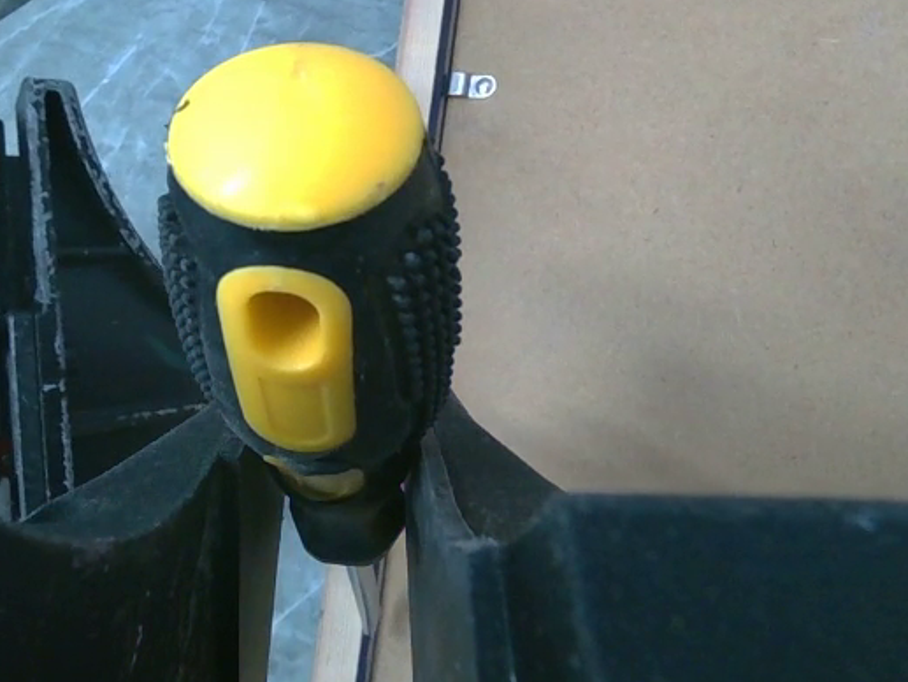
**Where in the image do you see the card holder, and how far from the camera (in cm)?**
not visible

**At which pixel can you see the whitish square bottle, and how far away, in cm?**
not in view

